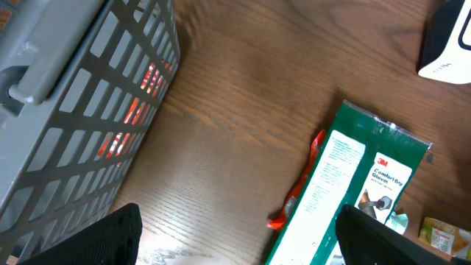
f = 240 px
Q1. How far is the grey lattice basket at <71, 137> beyond where the jaws currently end, along the gripper axis? Answer in a sentence.
A1. Moving straight along its axis, the tool tip reaches the level of the grey lattice basket at <71, 137> after 0.062 metres.

Q2. How far is the fingertip position from the packet at <372, 153>? Answer in a sentence.
A2. From the fingertips, the distance to the packet at <372, 153> comes to 0.300 metres.

Q3. State the up/down offset of the grey lattice basket at <71, 137> from the gripper's pointing line in the gripper's own frame. Answer in a sentence.
A3. Seen from the wrist camera, the grey lattice basket at <71, 137> sits off the gripper axis vertically, at 0.004 metres up.

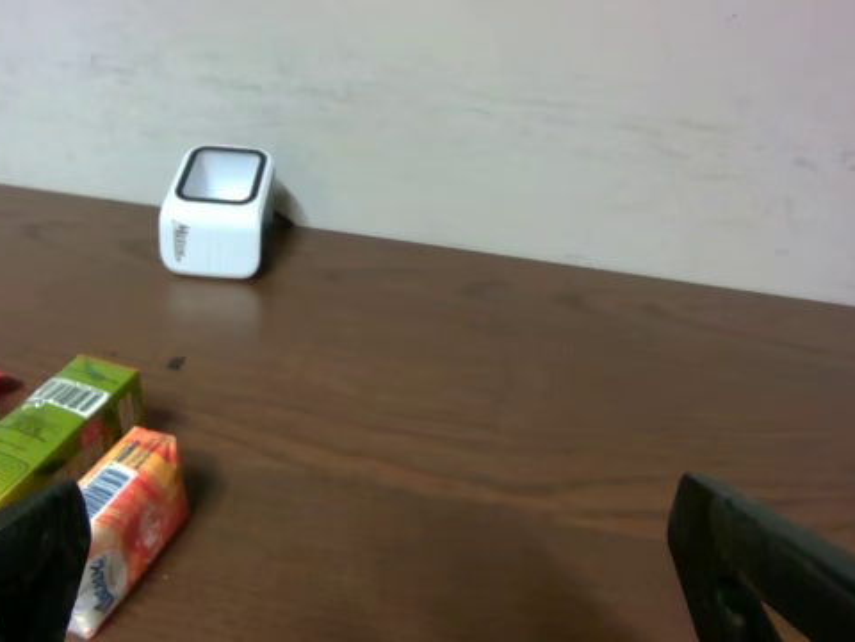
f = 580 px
Q4. How far is the orange carton at <132, 487> beyond where the jaws currently end, along the gripper axis? Answer in a sentence.
A4. Moving straight along its axis, the tool tip reaches the level of the orange carton at <132, 487> after 0.116 metres.

Q5. How far is the fingertip position from the white scanner at <216, 214>? Answer in a sentence.
A5. From the fingertips, the distance to the white scanner at <216, 214> comes to 0.429 metres.

